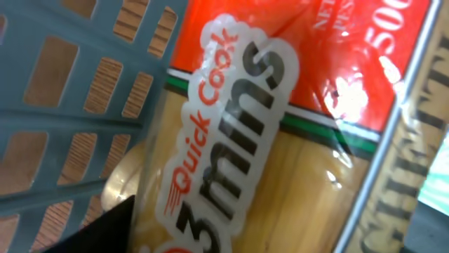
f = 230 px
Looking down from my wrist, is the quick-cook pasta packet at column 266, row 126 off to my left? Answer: No.
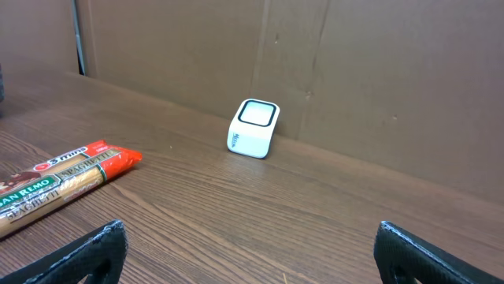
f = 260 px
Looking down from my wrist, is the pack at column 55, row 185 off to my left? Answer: Yes.
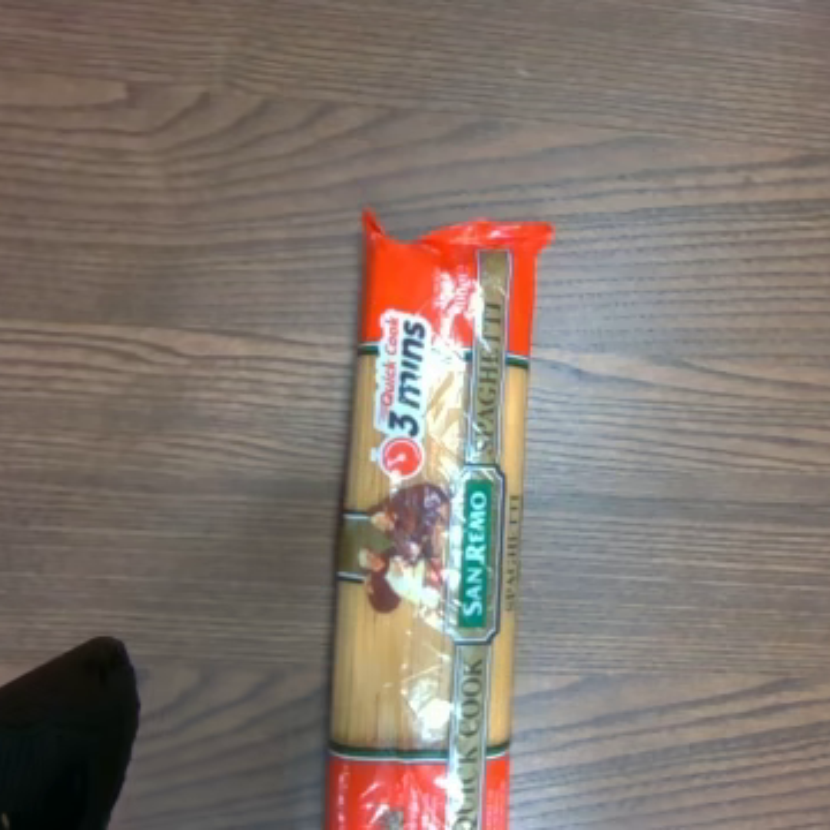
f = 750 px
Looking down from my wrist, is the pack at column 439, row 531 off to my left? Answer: Yes.
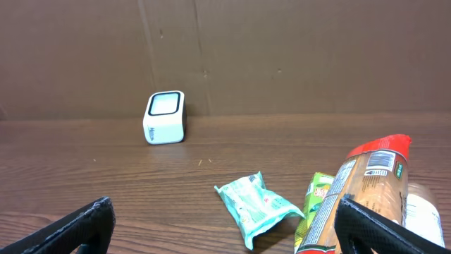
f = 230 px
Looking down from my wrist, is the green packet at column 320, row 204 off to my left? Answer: No.
